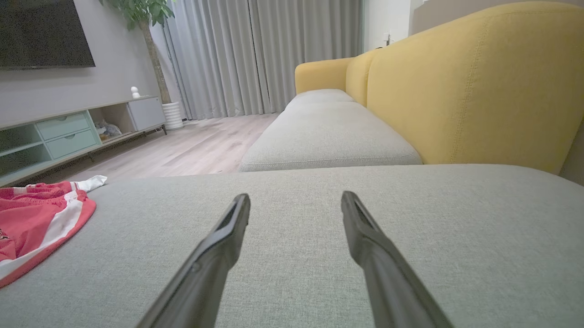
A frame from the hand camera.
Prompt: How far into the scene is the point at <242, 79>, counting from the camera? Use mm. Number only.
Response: 3580

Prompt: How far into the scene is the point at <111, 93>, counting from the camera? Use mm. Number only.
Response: 2533

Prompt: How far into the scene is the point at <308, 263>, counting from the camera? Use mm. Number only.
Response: 237

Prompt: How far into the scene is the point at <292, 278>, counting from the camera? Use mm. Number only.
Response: 224

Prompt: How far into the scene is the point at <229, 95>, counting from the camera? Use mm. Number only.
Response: 3704

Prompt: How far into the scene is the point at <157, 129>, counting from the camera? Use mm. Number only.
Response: 3177

